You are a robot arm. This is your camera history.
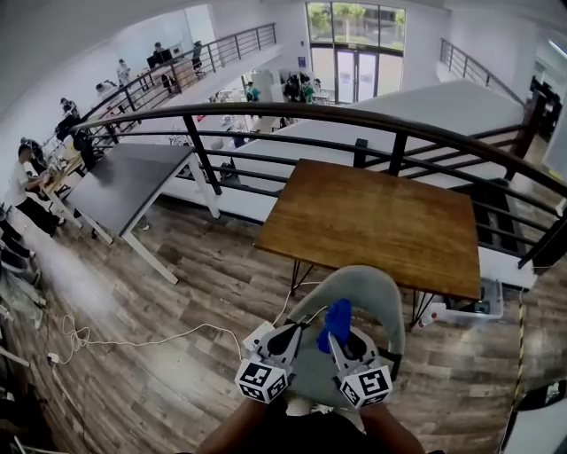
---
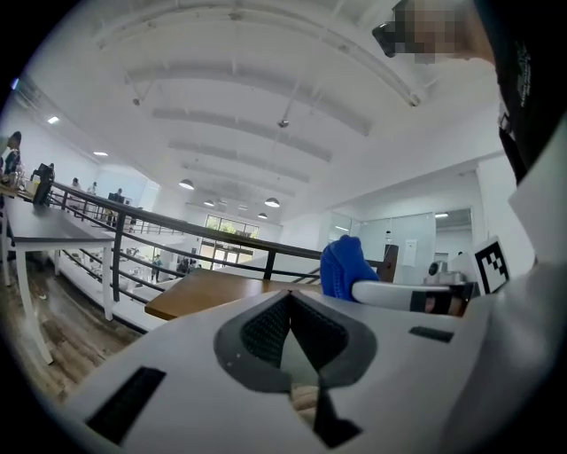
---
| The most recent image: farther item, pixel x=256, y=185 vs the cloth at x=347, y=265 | Pixel x=256, y=185 |
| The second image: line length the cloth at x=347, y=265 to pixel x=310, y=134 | 11.4 ft |
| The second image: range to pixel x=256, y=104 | 7.1 ft |
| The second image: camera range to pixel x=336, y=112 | 6.5 ft |
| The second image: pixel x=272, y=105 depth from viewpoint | 7.1 ft |
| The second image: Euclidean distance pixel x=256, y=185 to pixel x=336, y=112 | 12.2 ft |
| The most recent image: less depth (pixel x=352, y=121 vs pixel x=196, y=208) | Pixel x=352, y=121 |
